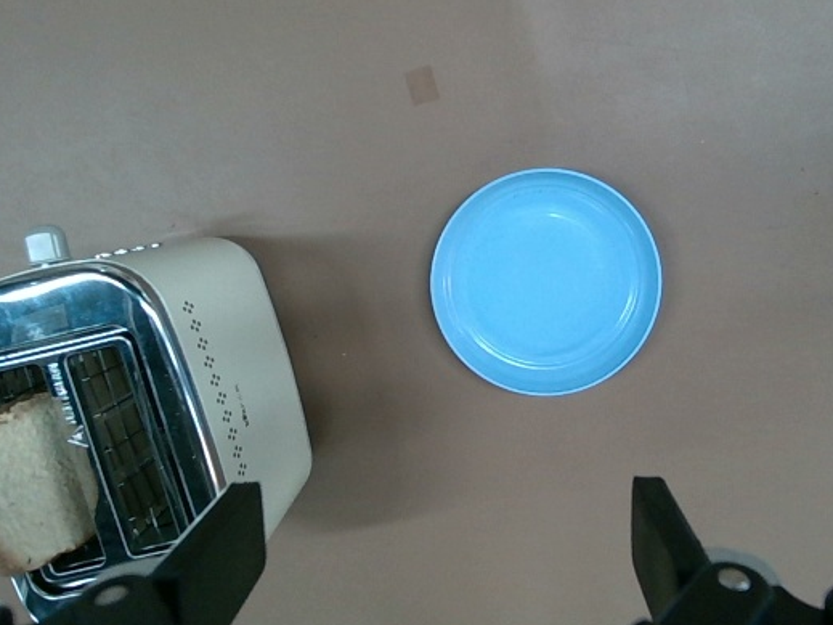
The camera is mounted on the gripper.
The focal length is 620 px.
Prompt: Which way should the wrist camera pan, left or right, to push the toaster at (156,346) out of the image soonest?
Response: right

Prompt: Relative to the blue plate at (544,278), is the camera's pointing error a rightward one?
Response: no

